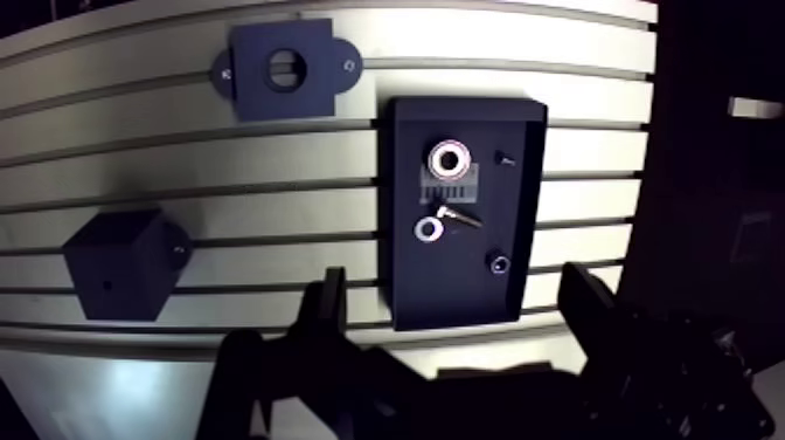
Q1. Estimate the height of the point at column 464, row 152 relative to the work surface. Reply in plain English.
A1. Its height is 1.7cm.

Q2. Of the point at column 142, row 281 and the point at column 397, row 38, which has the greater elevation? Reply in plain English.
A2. It's the point at column 142, row 281.

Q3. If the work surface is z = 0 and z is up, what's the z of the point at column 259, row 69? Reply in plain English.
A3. It's 2.5cm up.

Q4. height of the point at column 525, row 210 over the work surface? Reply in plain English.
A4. Its height is 1.8cm.

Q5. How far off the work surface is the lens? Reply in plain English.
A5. It's 36.1cm up.

